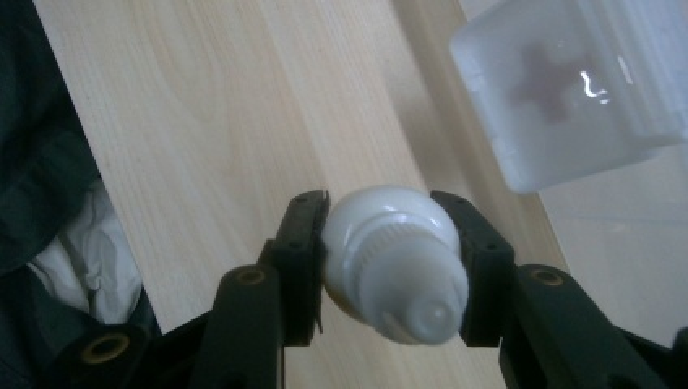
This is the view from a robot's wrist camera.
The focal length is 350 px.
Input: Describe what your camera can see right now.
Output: Two black gripper fingers are closed around a white bottle with a pointed cap, seen from above a light wood-grain surface. A translucent plastic box with a faded reddish cross is at the upper right. Dark green and white fabric is visible along the left edge.
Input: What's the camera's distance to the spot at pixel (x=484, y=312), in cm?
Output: 7.5
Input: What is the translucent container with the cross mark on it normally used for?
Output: A box marked with a cross like that is normally used to store first-aid supplies or medicine.
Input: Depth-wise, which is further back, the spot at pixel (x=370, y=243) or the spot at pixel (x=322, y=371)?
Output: spot at pixel (x=322, y=371)
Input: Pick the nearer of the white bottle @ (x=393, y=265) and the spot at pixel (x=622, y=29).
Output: white bottle @ (x=393, y=265)
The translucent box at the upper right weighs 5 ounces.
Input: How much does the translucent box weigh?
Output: 5 ounces
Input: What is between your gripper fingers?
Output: A white plastic bottle
